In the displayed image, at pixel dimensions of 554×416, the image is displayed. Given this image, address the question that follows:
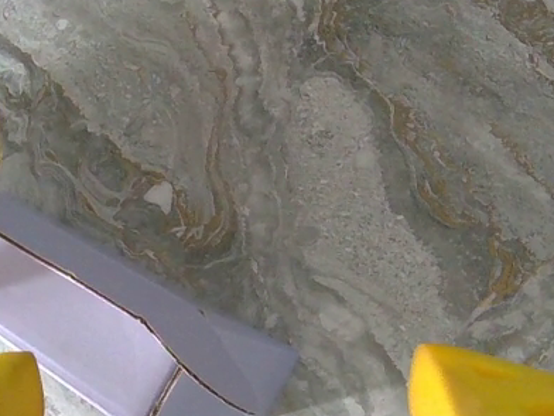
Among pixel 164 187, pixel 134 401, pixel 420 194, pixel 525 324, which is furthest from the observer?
pixel 164 187

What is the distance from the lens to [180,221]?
33.7 cm

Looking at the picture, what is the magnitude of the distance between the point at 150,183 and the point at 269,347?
0.429 feet

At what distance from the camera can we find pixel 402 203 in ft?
1.022

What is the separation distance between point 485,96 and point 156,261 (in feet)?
0.699

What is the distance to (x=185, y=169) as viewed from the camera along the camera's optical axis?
1.140 feet

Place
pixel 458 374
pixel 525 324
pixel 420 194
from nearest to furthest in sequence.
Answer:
pixel 458 374 → pixel 525 324 → pixel 420 194

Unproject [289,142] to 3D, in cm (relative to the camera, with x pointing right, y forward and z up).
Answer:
(0.7, 33.7, 4.0)

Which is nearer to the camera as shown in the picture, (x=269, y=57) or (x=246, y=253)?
(x=246, y=253)

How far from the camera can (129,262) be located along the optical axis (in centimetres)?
33.7

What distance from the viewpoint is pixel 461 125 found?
0.318m

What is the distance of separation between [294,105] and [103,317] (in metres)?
0.209

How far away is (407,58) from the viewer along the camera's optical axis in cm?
33.7

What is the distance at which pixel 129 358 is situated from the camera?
168 millimetres

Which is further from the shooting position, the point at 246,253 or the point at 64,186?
the point at 64,186

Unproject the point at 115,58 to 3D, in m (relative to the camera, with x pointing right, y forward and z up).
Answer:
(-0.118, 0.388, 0.109)

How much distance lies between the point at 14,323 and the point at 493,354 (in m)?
0.217

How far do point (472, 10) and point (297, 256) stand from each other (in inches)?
7.18

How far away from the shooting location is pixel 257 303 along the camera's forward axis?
0.312 metres

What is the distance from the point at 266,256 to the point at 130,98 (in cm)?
15.2

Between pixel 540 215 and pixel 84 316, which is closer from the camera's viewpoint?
pixel 84 316

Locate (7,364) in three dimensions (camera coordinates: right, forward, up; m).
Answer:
(-0.041, 0.083, -0.024)

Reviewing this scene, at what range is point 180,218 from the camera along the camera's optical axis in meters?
0.338
